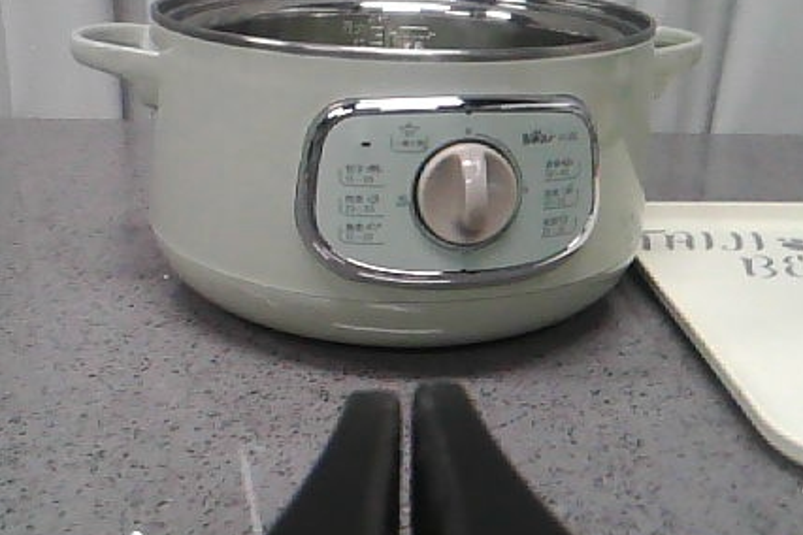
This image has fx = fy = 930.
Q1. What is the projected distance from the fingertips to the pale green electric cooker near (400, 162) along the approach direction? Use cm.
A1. 23.1 centimeters

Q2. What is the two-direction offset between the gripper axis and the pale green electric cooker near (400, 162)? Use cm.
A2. right 0.5 centimeters, down 3.8 centimeters

